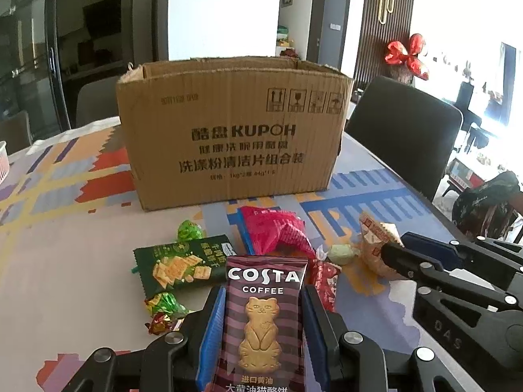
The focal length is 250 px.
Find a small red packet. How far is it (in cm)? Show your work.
Pixel: (324, 274)
Endpoints: (310, 283), (336, 287)
Size in the image = √((336 - 310)² + (287 - 283)²) = 26 px
Real size ≈ 2.1 cm
Distance = focal length · real size / size in the image = 250 · 2.1 / 26 = 20.2 cm
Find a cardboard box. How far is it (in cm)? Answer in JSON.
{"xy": [213, 130], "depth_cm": 21.3}
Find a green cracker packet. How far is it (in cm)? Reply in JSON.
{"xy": [195, 261], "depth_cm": 19.1}
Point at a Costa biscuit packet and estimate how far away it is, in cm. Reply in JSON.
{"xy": [257, 381], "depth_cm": 9.0}
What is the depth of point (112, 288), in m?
0.188
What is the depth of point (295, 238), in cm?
21.1
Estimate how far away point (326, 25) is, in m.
2.485
